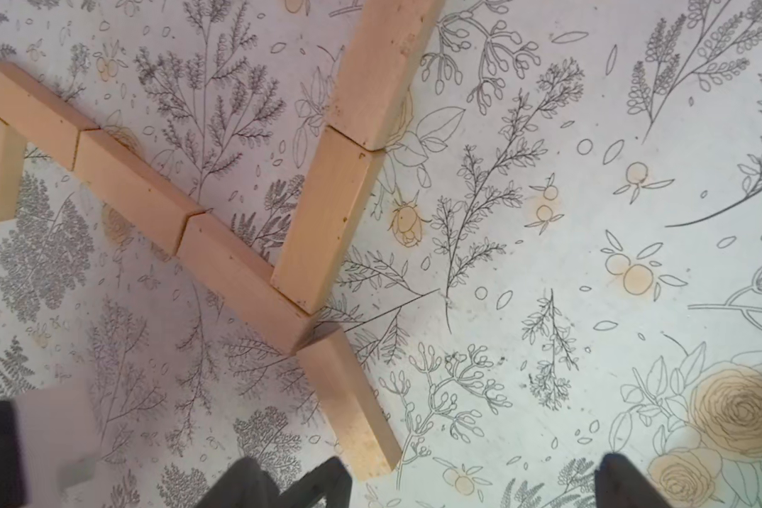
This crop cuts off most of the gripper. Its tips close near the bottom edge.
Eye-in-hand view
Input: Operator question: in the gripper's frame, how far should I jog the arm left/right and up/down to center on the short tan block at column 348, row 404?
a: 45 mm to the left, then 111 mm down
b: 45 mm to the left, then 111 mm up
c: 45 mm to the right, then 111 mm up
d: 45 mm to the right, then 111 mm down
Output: a
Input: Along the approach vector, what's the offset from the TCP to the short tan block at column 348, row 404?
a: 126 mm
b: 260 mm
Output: a
